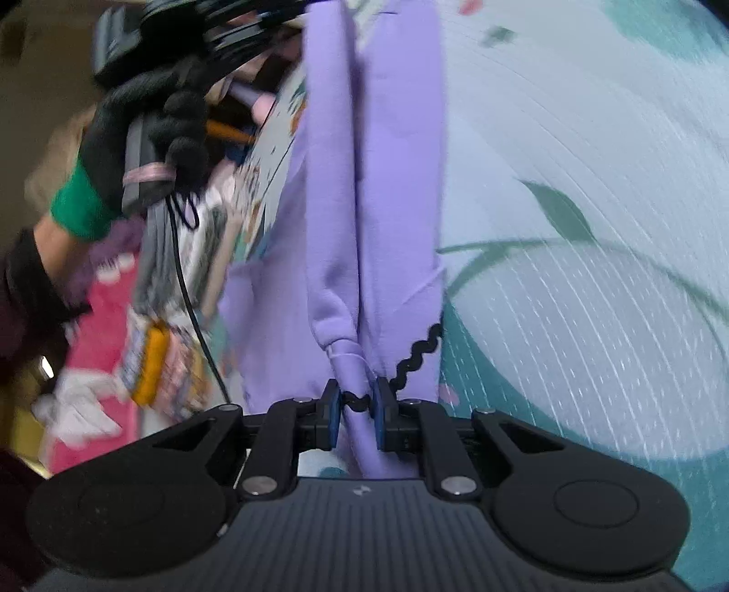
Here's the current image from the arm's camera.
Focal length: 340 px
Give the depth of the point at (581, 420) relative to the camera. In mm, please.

The point at (581, 420) sits about 88 millimeters away.

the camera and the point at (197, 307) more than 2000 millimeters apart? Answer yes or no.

no

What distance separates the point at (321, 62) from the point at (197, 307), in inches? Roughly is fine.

Close to 27 inches.

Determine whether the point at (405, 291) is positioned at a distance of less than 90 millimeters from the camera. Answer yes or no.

no

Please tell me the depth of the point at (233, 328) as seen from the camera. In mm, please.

It's roughly 507 millimeters from the lens.

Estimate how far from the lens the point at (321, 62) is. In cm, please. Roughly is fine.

About 18 centimeters from the camera.

